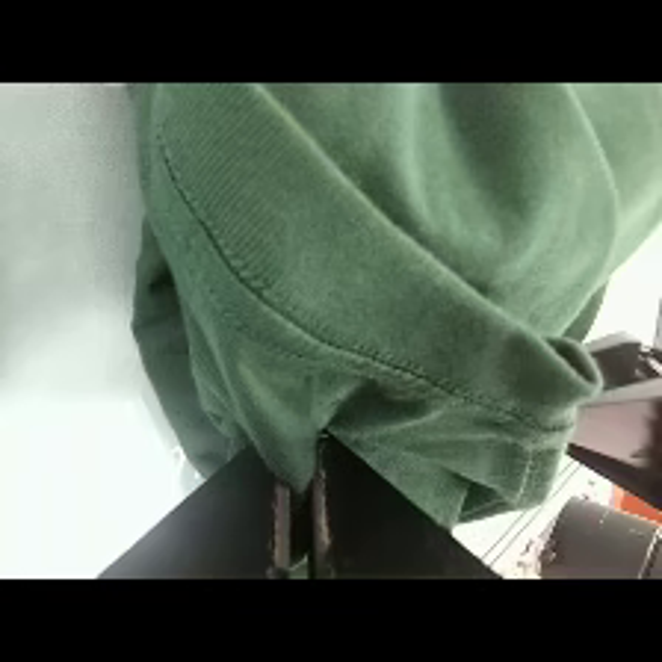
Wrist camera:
What is the distance between the camera and the spot at pixel x=101, y=184 in centimeters?
18.4 centimetres.
Say the depth of the spot at pixel x=78, y=503. (Unit: centimeters)
20.2 centimetres.
How much further from the lens than the spot at pixel x=66, y=562 is the spot at pixel x=565, y=512 in centimeters?
37.7 centimetres.
How far does the spot at pixel x=101, y=184 sit from the spot at pixel x=66, y=562 in centimeters?
10.7 centimetres.
